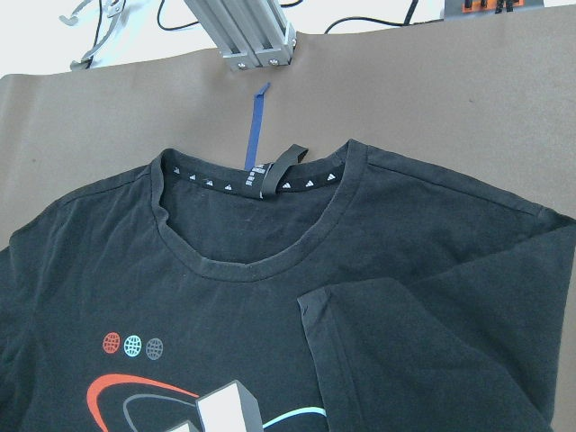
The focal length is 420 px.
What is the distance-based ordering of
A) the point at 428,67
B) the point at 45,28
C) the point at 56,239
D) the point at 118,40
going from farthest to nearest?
the point at 45,28 → the point at 118,40 → the point at 56,239 → the point at 428,67

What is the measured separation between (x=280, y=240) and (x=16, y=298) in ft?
0.926

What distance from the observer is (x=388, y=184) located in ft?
1.060

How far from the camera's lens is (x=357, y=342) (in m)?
0.292

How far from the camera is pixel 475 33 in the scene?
1.129 ft

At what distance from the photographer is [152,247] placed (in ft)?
1.246

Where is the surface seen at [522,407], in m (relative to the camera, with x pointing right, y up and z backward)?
(0.135, -0.111, -0.239)

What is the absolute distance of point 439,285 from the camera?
0.291 m

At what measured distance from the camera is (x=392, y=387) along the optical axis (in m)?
0.275

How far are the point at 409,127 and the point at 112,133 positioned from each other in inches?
12.19

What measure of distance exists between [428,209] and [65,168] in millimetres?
382

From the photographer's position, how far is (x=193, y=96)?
0.424 m

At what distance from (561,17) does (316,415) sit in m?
0.357

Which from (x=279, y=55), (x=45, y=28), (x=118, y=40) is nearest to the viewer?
(x=279, y=55)

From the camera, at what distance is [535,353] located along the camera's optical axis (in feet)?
0.839

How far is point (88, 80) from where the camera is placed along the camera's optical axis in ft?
1.594

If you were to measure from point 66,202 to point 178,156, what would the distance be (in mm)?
135

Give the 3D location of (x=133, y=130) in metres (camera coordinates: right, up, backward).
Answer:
(-0.164, 0.089, -0.439)

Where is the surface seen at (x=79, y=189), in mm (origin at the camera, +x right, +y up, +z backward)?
(-217, 26, -431)

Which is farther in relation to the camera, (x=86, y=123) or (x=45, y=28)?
(x=45, y=28)

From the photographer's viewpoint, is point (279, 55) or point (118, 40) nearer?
point (279, 55)

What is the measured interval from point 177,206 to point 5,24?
0.664m

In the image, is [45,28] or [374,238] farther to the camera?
[45,28]
